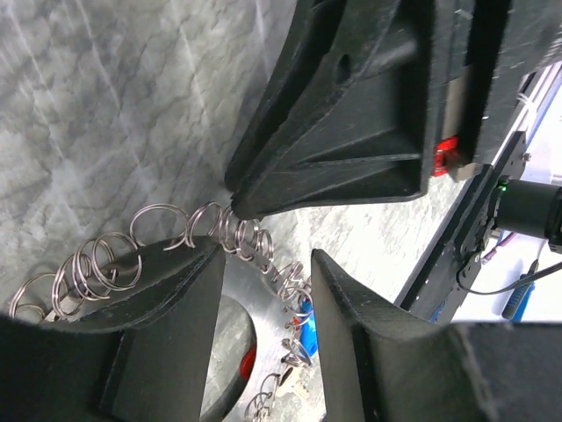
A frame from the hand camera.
hey which is further back, the spot at pixel (529, 69) or the spot at pixel (226, 111)
A. the spot at pixel (226, 111) B. the spot at pixel (529, 69)
=> A
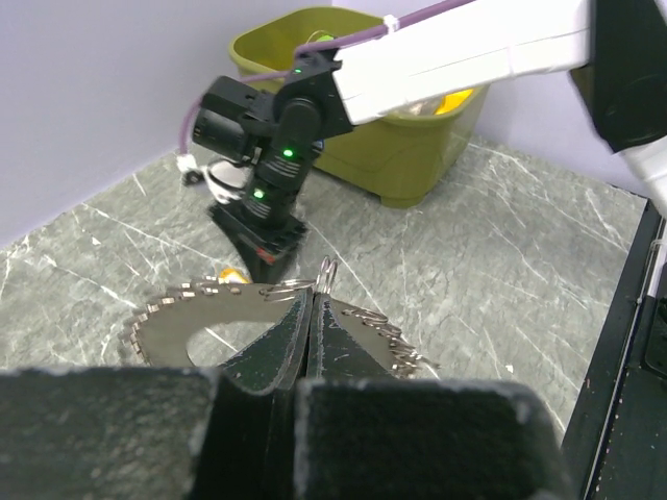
hey which is further back, the spot at pixel (490, 121) or the spot at pixel (361, 429)
A. the spot at pixel (361, 429) B. the spot at pixel (490, 121)
=> B
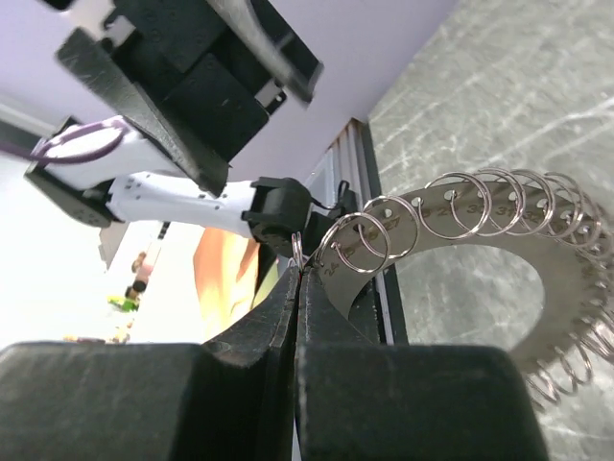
hey which is further back, the spot at pixel (28, 104) or the spot at pixel (344, 321)
A. the spot at pixel (28, 104) B. the spot at pixel (344, 321)
=> A
